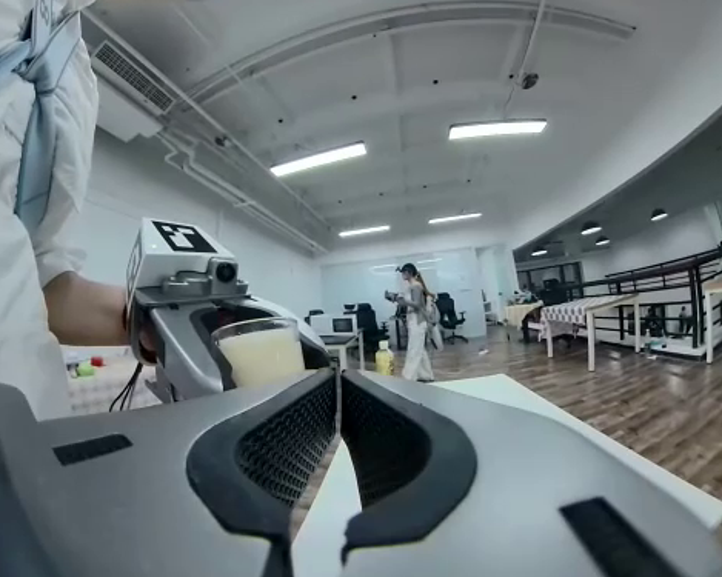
* **nearer to lens (the point at (x=498, y=351) / the point at (x=382, y=34)):** The point at (x=382, y=34).
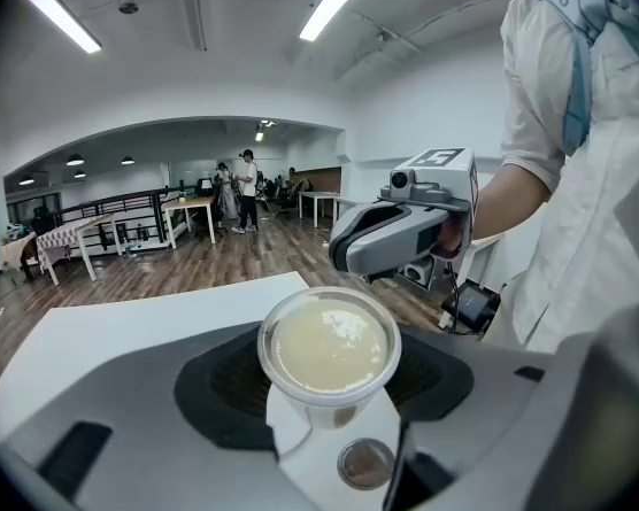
* **nearer to lens (the point at (x=174, y=256) / the point at (x=359, y=152)):** The point at (x=174, y=256).
